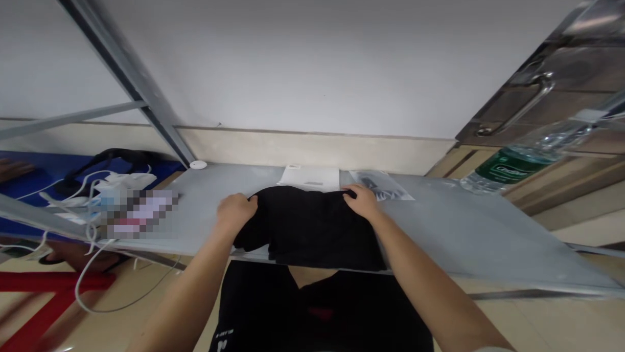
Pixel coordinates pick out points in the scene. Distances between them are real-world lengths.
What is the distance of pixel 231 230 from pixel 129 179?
0.456 meters

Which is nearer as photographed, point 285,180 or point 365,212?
point 365,212

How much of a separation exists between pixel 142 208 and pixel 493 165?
3.388ft

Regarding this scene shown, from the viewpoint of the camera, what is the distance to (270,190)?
495mm

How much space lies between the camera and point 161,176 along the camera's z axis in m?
0.560

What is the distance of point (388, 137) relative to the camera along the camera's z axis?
589 millimetres

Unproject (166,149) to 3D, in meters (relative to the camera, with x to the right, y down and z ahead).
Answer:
(-0.535, -0.127, 0.551)

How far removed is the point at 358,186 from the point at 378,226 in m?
0.134

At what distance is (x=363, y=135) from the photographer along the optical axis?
1.908 feet

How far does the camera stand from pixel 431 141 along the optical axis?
0.605 metres

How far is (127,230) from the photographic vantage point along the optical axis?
0.399 m

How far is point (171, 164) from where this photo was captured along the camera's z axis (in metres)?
0.630

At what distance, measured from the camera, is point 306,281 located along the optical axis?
1.946 feet

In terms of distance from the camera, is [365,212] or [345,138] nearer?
[365,212]

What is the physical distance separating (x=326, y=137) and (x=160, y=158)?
63.3 centimetres

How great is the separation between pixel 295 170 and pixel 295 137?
0.517 ft

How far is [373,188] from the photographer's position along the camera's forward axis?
1.636ft

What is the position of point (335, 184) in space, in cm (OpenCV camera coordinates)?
(7.4, 3.7, 54.1)

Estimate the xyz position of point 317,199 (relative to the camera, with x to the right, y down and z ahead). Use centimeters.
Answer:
(1.4, 9.7, 51.0)

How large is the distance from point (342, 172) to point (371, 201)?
0.727 feet
